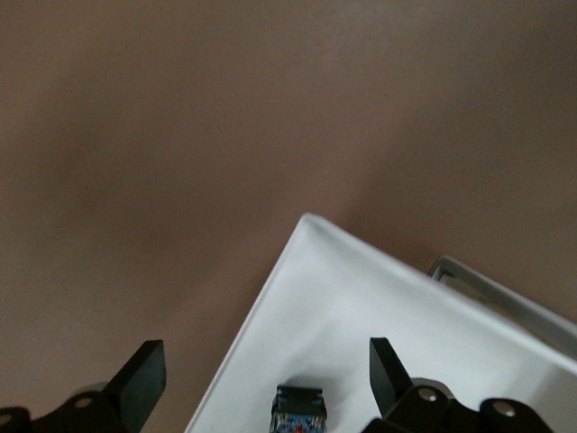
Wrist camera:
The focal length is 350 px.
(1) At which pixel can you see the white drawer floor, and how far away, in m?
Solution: (379,299), 0.230 meters
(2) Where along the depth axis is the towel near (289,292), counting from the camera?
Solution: not in this picture
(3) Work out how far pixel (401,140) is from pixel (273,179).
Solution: 0.139 meters
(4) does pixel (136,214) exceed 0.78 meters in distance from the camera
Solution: no
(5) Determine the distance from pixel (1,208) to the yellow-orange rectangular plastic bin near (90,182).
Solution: not in the image
